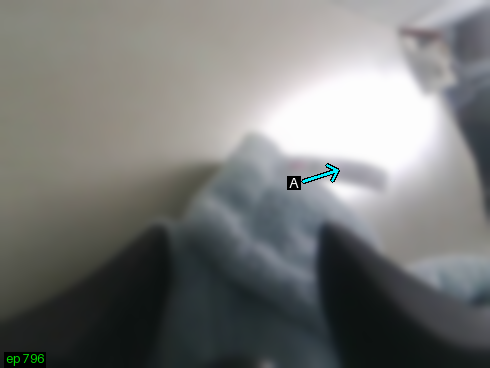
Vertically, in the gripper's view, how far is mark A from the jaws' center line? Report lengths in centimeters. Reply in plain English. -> Moving 1.3 cm up aligns it.
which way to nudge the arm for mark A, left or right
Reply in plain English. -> Confirmed: right.
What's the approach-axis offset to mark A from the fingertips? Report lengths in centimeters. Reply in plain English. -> 5.2 cm more.
